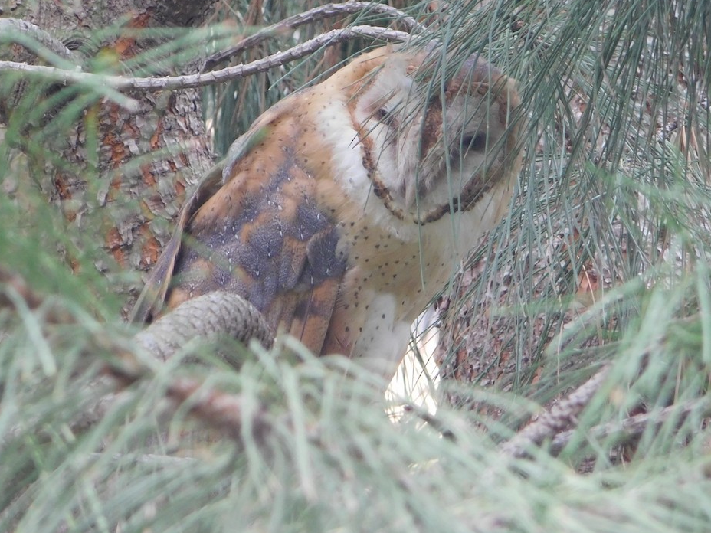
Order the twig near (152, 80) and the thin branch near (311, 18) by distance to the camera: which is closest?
the twig

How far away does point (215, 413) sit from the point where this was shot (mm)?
Close to 583 millimeters.

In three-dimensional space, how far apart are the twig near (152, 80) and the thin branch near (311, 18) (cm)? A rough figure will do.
Roughly 24 centimeters.

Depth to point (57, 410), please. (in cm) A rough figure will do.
Approximately 59 centimeters.

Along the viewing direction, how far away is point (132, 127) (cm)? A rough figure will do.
116 centimeters.

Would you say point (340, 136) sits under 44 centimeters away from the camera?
no

